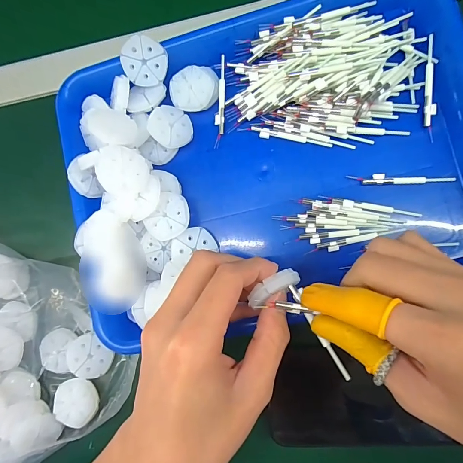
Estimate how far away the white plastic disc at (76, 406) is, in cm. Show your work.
Endpoints: (76, 377), (76, 428)
Actual span ≈ 4.4 cm
Span in pixels = 428 - 377 = 51 px
Focal length ≈ 320 px
Distance from the camera = focal length * actual span / span in pixels = 320 * 4.4 / 51 = 27.6 cm
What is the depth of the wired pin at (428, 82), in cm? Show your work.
Endpoints: (432, 33), (430, 140)
Actual span ≈ 8.4 cm
Span in pixels = sqrt((432 - 430)^2 + (140 - 33)^2) = 107 px
Distance from the camera = focal length * actual span / span in pixels = 320 * 8.4 / 107 = 25.1 cm
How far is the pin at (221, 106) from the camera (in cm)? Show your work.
Endpoints: (221, 54), (218, 144)
Actual span ≈ 7.8 cm
Span in pixels = sqrt((221 - 218)^2 + (144 - 54)^2) = 90 px
Distance from the camera = focal length * actual span / span in pixels = 320 * 7.8 / 90 = 27.7 cm
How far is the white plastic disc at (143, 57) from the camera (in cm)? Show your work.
Endpoints: (143, 34), (143, 87)
Actual span ≈ 4.4 cm
Span in pixels = 87 - 34 = 53 px
Distance from the camera = focal length * actual span / span in pixels = 320 * 4.4 / 53 = 26.6 cm
